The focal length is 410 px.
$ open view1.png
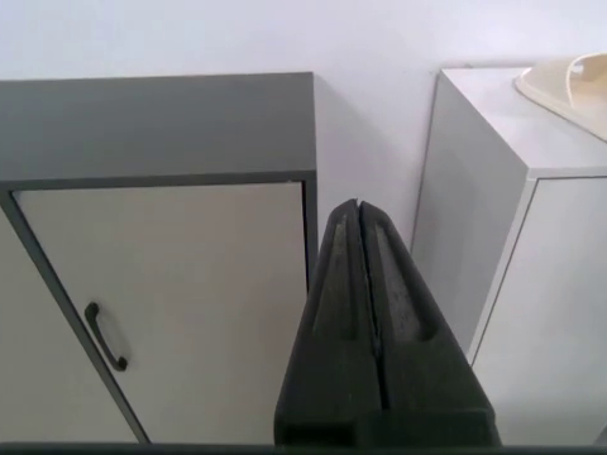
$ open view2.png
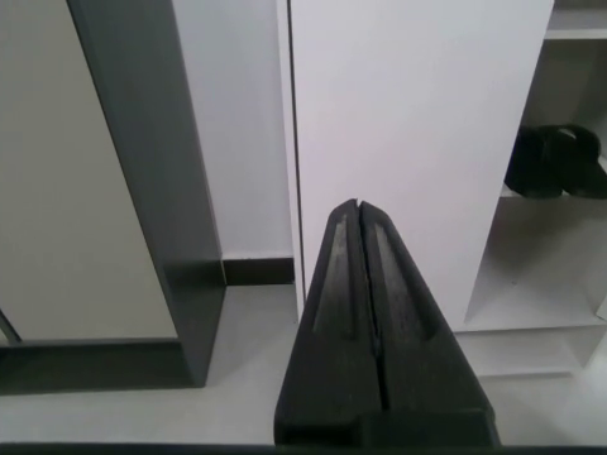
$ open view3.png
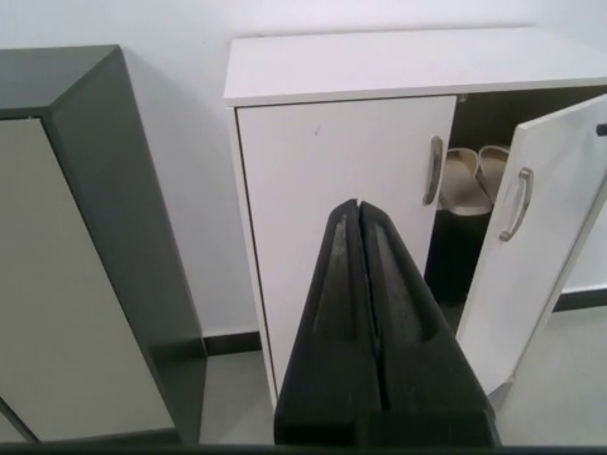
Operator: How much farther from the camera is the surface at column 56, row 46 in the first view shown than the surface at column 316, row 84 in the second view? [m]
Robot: 0.153 meters
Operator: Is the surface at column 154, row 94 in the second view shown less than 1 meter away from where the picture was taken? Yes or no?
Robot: Yes
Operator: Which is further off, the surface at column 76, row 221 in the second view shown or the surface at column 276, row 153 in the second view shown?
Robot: The surface at column 276, row 153 in the second view shown
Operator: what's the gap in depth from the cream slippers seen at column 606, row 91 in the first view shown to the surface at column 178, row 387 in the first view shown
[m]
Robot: Approximately 0.084 meters
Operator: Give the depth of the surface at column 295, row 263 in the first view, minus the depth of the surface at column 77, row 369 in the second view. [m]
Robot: -0.337 meters
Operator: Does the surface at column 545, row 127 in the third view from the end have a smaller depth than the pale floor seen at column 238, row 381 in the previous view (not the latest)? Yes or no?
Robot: Yes
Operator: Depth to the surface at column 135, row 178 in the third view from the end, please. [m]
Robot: Approximately 0.363 meters
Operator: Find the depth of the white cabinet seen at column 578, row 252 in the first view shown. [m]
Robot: Approximately 0.393 meters
